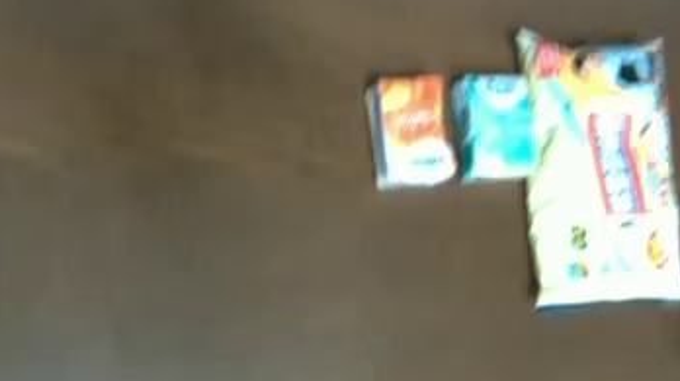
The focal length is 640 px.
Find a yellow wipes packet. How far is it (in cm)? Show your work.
Position in the image: (604, 211)
Edge pixels: (594, 47), (611, 300)
Size in the image = sqrt((611 - 594)^2 + (300 - 47)^2) = 254 px
Actual size ≈ 19.0 cm
Distance = focal length * actual size / size in the image = 640 * 19.0 / 254 = 47.9 cm
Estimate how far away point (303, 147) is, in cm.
45.9
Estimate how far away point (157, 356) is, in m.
0.418
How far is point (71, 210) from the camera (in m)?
0.417
